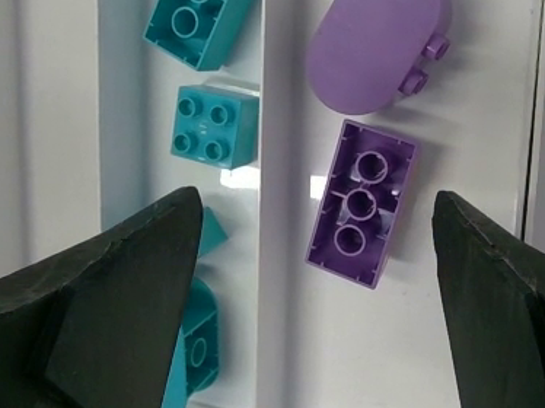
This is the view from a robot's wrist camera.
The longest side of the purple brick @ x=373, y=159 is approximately 6.2cm.
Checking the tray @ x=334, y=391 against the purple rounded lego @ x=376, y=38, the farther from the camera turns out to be the tray.
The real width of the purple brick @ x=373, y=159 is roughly 3.1cm.
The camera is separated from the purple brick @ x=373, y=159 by 23.5cm.
